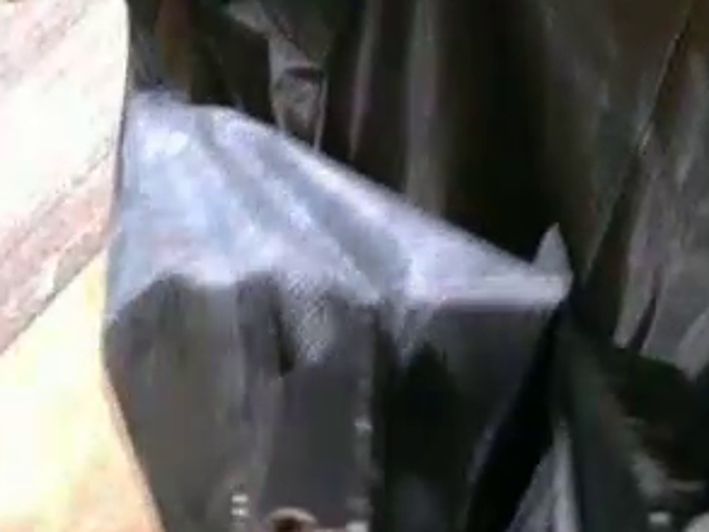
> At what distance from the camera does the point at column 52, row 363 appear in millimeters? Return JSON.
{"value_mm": 698}
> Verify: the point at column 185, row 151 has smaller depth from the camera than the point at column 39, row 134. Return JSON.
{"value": true}
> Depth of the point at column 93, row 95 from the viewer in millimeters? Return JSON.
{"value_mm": 911}
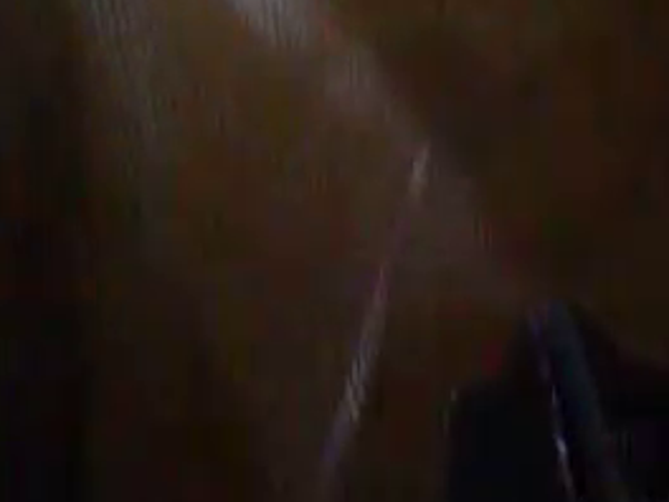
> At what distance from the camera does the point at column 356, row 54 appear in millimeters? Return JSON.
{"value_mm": 150}
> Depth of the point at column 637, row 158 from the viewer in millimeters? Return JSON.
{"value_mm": 154}
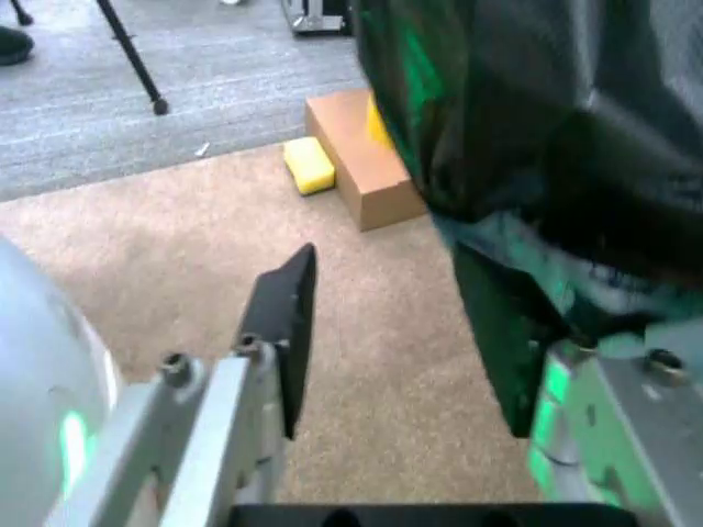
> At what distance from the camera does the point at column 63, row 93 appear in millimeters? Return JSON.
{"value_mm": 810}
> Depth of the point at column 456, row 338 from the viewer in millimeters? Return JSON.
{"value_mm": 482}
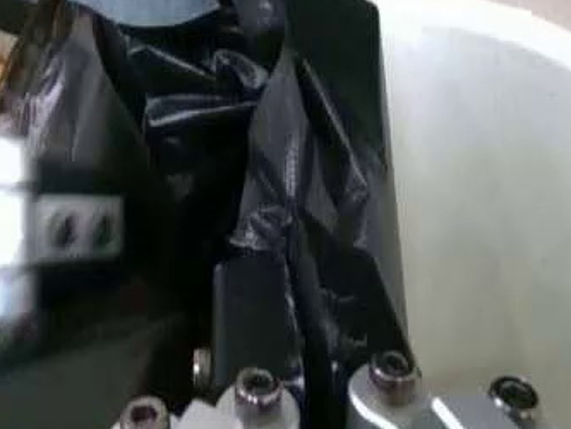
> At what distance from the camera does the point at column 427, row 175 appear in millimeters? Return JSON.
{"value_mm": 265}
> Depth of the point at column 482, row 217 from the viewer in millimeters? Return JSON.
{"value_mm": 264}
